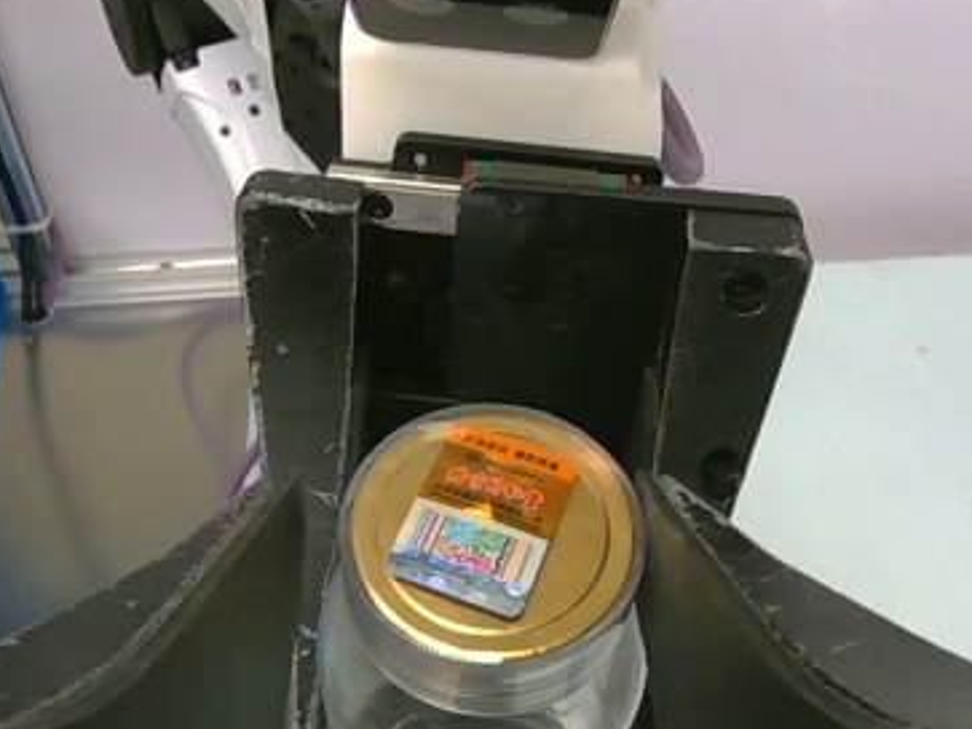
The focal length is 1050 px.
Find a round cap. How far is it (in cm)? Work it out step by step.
Position in the image: (494, 540)
Endpoints: (492, 408), (492, 700)
Span in the image = 700 - 408 = 292 px
Actual span ≈ 4.0 cm
Distance = focal length · actual span / span in the image = 1050 · 4.0 / 292 = 14.4 cm
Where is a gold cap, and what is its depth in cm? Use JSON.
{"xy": [587, 574], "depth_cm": 13.7}
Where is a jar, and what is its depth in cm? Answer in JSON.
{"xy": [480, 655], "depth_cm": 13.1}
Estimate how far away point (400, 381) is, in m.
0.217
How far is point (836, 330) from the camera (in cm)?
79.3
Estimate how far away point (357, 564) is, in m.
0.139
